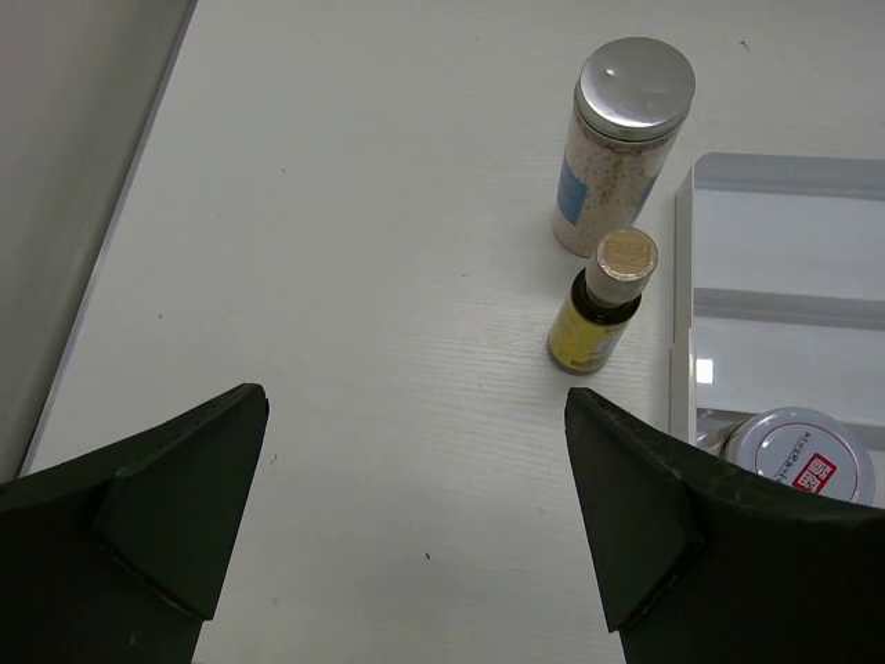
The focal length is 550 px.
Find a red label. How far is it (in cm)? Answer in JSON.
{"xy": [816, 475], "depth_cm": 25.3}
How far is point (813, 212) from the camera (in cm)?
39.0
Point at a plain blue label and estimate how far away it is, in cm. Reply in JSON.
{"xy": [566, 188], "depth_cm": 34.5}
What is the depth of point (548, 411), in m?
0.374
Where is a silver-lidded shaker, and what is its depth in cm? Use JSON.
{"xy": [622, 145], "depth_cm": 27.9}
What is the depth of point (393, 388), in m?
0.391
